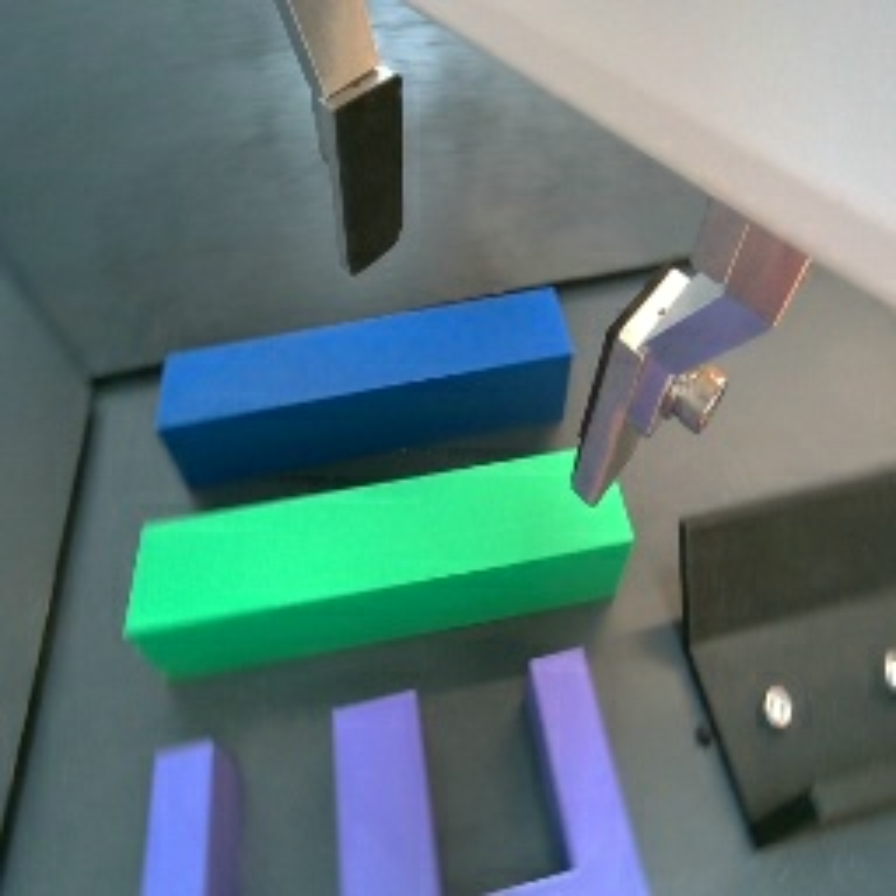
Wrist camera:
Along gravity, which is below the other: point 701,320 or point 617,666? Point 617,666
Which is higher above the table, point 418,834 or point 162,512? Point 418,834
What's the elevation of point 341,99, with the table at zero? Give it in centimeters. Approximately 15.4 centimeters
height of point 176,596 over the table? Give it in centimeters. Approximately 3.6 centimeters
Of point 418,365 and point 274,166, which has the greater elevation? Point 274,166
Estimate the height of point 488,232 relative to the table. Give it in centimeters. Approximately 2.9 centimeters
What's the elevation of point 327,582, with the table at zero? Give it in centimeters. Approximately 3.6 centimeters
